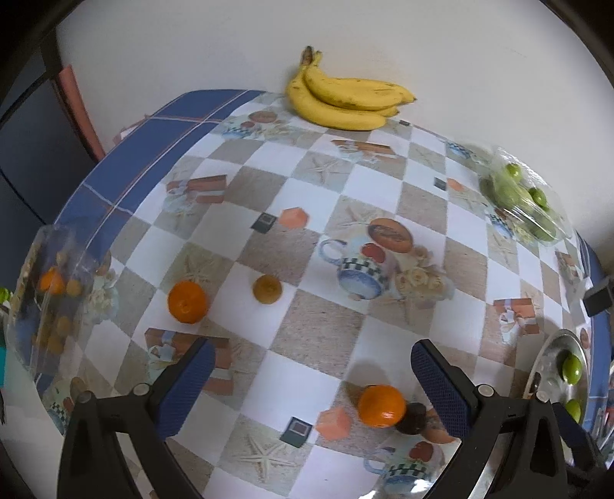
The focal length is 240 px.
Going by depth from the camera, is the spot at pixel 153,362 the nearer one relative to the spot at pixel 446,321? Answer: Yes.
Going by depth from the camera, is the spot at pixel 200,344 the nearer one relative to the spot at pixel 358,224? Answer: Yes.
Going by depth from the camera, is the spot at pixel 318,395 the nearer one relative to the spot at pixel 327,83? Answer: Yes.
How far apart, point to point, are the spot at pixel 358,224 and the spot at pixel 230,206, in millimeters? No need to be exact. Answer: 146
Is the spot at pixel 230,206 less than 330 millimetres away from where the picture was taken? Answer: Yes.
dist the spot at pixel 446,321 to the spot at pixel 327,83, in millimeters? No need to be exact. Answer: 370
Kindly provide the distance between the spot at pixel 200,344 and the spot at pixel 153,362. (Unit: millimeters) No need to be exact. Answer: 138
